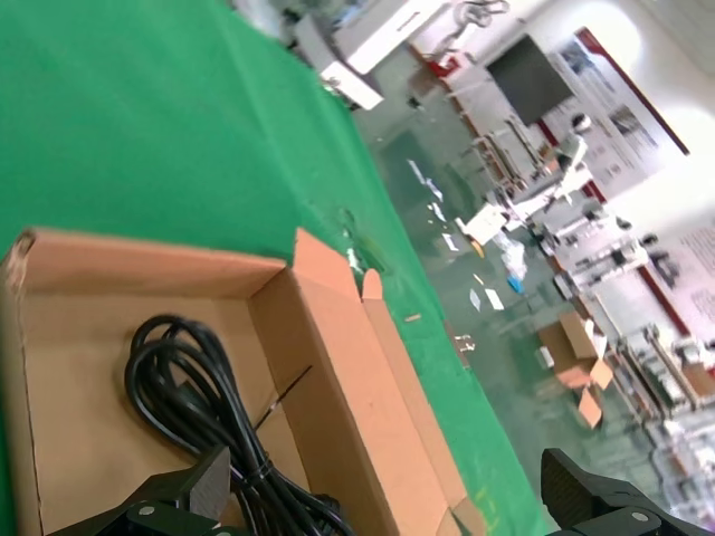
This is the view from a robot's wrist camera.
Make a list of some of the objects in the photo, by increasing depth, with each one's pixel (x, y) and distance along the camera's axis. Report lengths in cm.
1. black coiled cable: [179, 377], 26.6 cm
2. open brown cardboard box: [360, 429], 30.5 cm
3. white paper scrap: [492, 295], 361.7 cm
4. open brown cardboard box: [562, 338], 383.3 cm
5. white plastic bag: [513, 251], 470.7 cm
6. wall poster: [629, 142], 583.4 cm
7. black monitor screen: [525, 76], 636.8 cm

